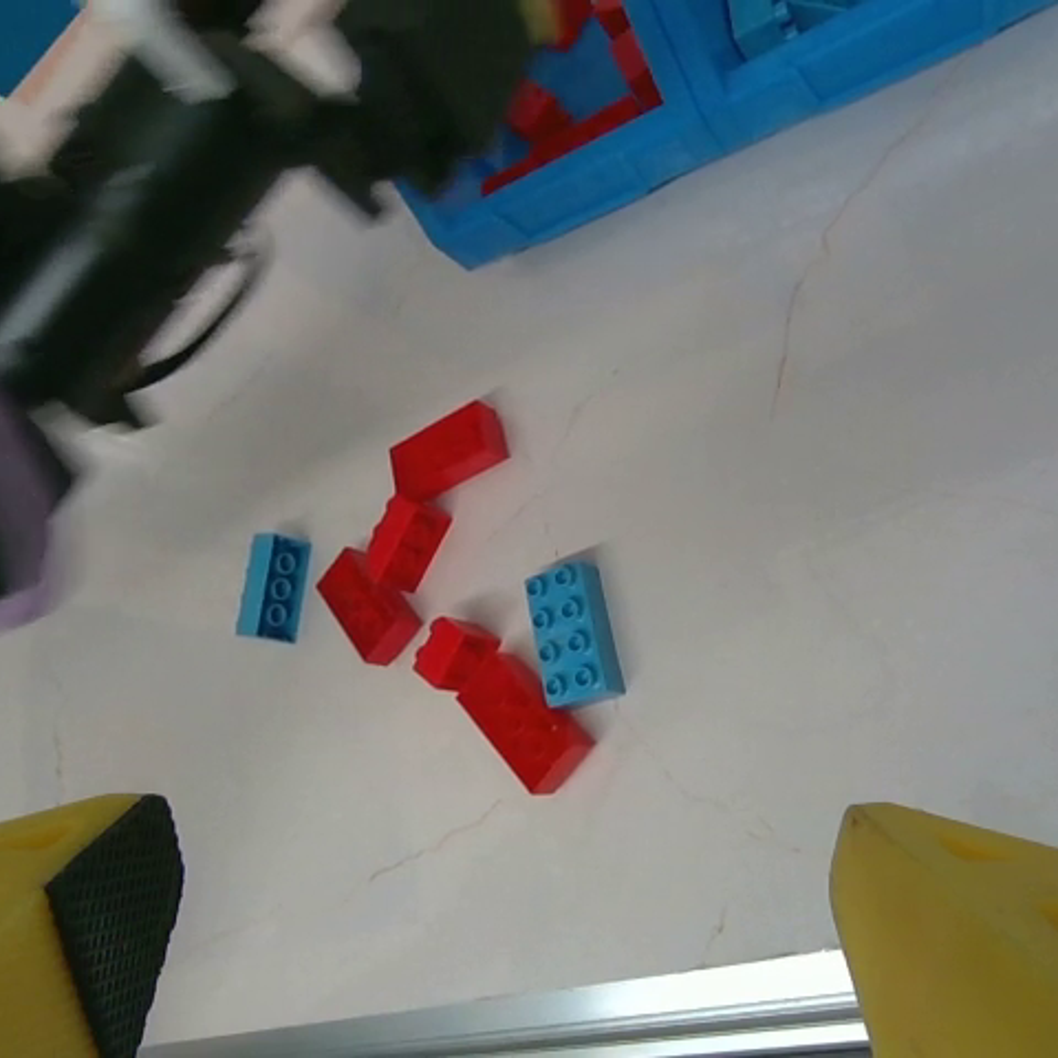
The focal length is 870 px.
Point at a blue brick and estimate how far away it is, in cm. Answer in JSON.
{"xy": [574, 631], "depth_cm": 39.9}
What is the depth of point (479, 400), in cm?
48.9
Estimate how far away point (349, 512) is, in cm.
53.1
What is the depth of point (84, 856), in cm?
7.6
